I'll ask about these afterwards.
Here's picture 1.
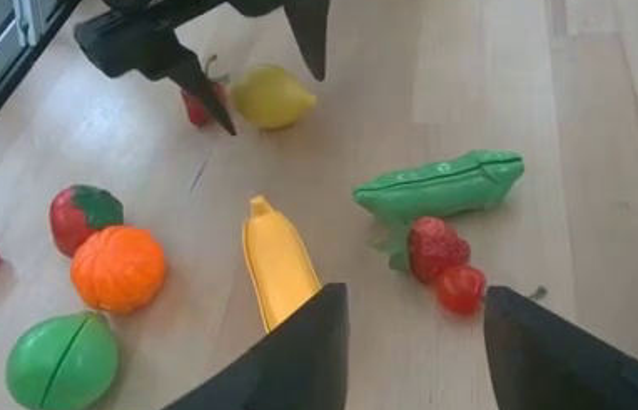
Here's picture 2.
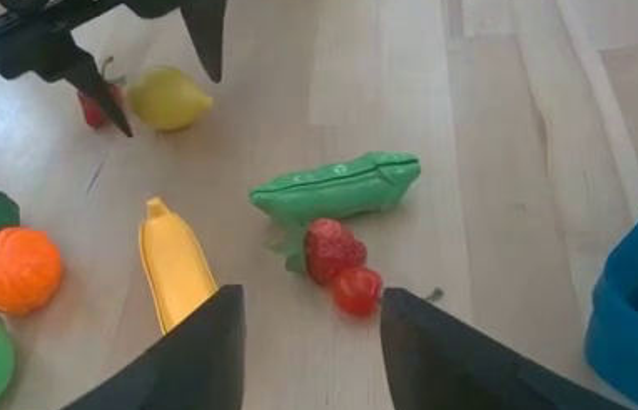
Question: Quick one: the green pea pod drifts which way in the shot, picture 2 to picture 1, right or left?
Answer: right

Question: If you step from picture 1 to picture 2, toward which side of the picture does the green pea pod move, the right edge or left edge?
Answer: left edge

